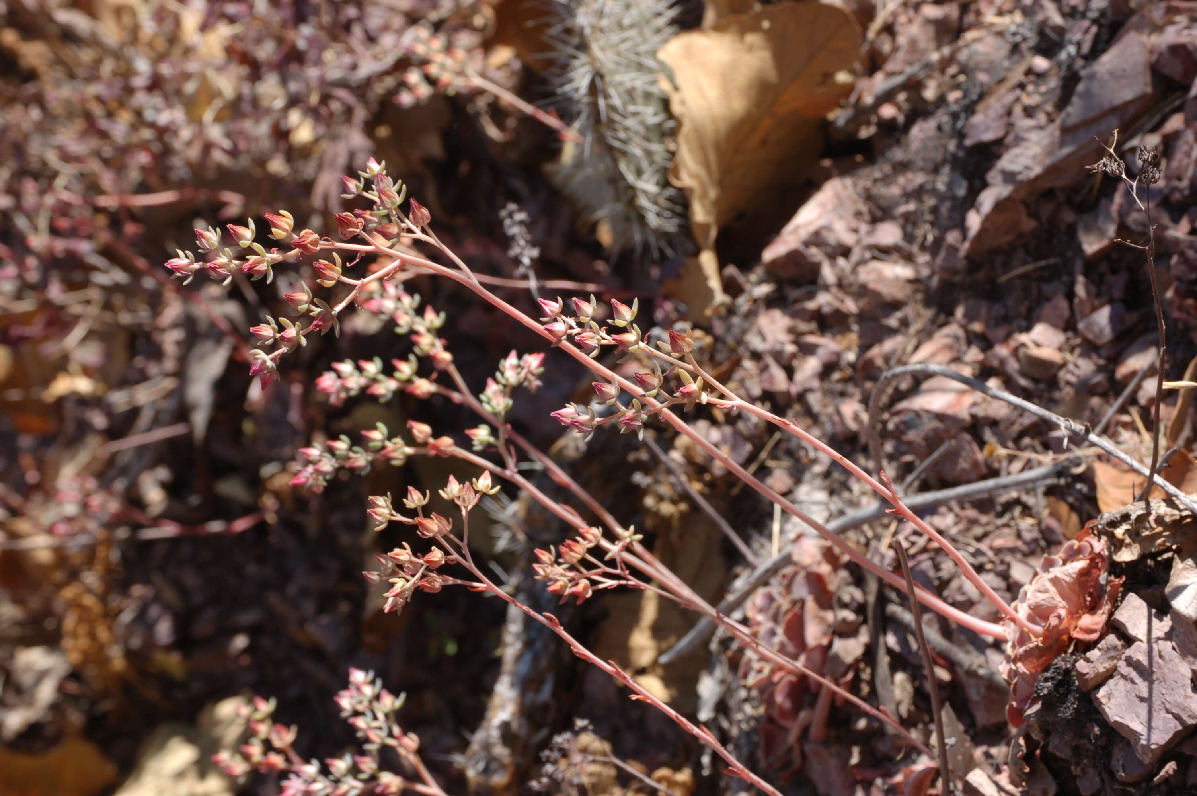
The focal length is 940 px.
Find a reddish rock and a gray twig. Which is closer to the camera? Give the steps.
Reddish rock: at (816, 232), depth: about 27.9 cm
Gray twig: at (855, 522), depth: about 22.4 cm
Comparison: 22.4 < 27.9
Answer: gray twig
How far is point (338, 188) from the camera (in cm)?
32.5
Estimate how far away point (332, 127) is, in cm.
33.6
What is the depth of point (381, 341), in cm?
34.5
